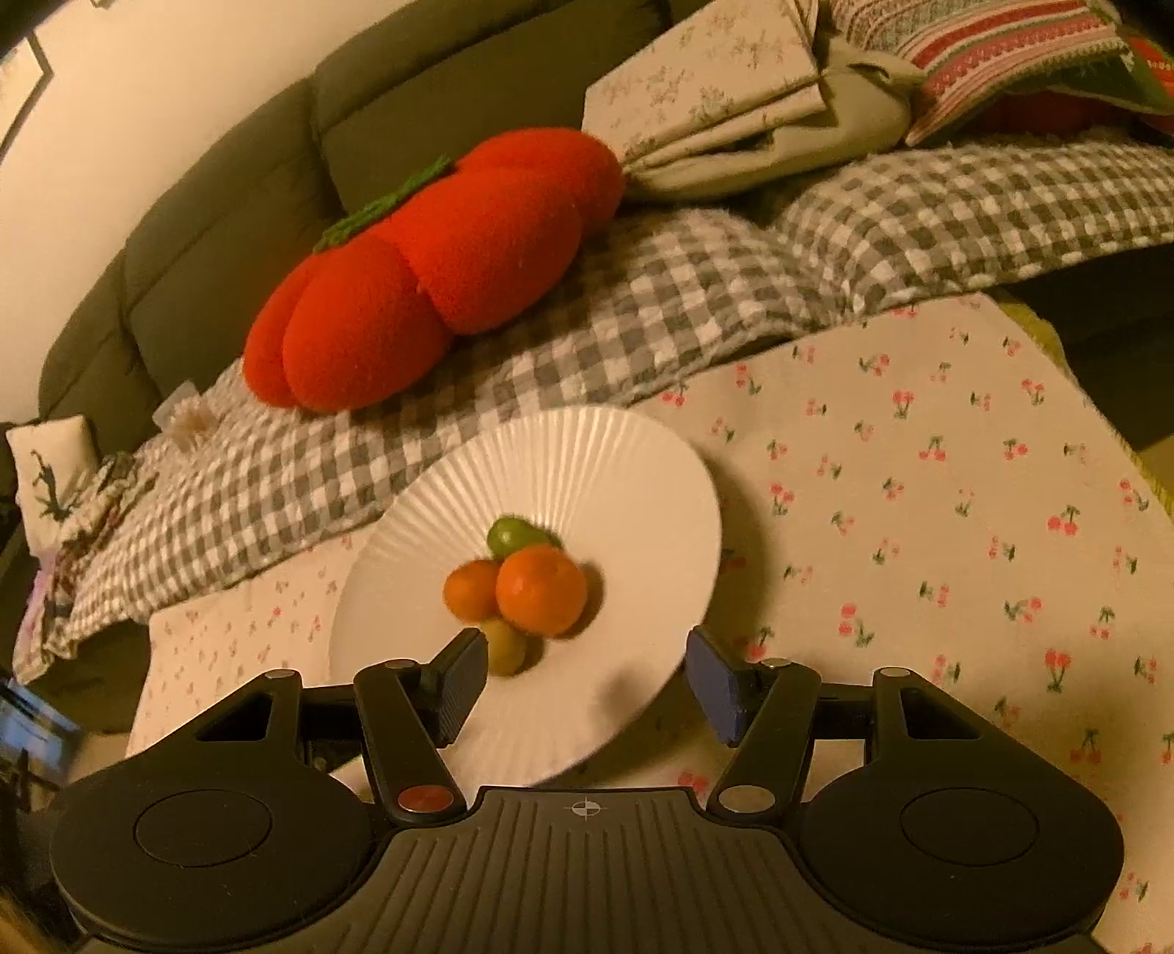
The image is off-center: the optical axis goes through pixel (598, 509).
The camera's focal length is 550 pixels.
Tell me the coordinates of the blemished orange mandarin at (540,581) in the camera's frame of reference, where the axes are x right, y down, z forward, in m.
(-0.021, 0.033, 0.240)
